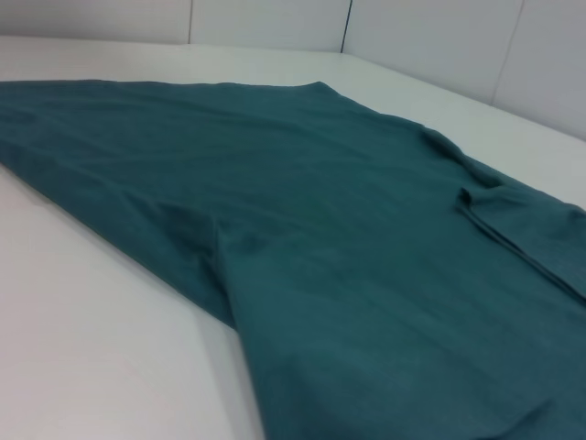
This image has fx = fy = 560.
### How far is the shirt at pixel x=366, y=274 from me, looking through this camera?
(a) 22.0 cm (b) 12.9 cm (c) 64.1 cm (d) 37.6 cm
(d)

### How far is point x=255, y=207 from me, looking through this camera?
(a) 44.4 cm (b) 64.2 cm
(a)

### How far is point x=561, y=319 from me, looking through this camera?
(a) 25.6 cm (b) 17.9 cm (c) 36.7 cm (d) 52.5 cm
(c)

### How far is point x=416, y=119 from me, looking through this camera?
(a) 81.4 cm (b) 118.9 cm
(a)

